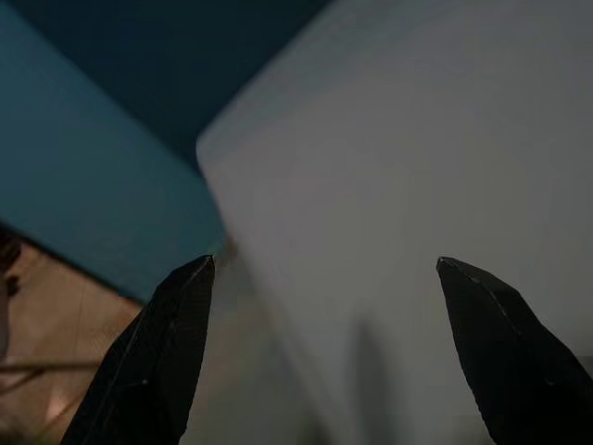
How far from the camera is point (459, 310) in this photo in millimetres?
97

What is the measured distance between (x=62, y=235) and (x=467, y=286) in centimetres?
105.3

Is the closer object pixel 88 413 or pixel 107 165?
pixel 88 413

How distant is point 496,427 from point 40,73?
1052 mm

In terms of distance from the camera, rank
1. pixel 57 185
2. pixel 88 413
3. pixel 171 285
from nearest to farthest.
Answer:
pixel 88 413
pixel 171 285
pixel 57 185

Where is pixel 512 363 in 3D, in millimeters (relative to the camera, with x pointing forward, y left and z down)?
(75, -43, 29)

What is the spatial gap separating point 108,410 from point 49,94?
1.006m

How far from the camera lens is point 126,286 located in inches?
41.33

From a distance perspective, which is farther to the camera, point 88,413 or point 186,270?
point 186,270

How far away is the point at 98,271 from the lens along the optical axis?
1.005m

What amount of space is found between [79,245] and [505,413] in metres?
1.067

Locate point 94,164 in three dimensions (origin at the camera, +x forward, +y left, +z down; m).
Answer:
(0.909, 0.487, -0.131)

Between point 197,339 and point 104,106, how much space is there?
946mm

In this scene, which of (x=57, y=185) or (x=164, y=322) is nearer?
(x=164, y=322)

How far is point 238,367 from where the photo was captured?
2.863 ft

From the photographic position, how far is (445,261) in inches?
4.38

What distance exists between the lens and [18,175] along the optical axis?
875mm

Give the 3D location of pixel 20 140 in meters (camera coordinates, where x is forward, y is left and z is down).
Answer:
(0.860, 0.628, -0.180)

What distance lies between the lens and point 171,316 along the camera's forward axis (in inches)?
3.10

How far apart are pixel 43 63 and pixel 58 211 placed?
1.115 feet

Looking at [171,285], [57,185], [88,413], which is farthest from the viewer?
[57,185]

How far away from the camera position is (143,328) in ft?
0.251

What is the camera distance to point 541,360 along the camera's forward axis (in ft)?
0.223
